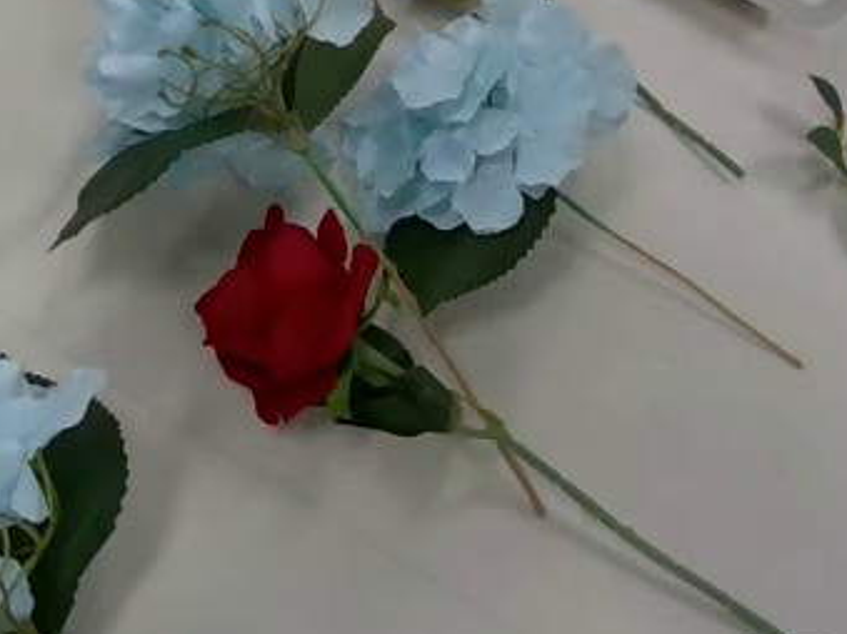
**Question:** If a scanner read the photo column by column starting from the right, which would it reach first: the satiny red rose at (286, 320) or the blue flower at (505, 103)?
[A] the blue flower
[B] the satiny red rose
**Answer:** A

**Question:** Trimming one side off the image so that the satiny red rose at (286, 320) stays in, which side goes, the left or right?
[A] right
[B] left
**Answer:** A

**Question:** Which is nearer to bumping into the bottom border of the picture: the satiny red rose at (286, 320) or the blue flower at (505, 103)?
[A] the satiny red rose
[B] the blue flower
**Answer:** A

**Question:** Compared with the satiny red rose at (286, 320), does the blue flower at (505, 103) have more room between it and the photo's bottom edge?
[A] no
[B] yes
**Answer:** B

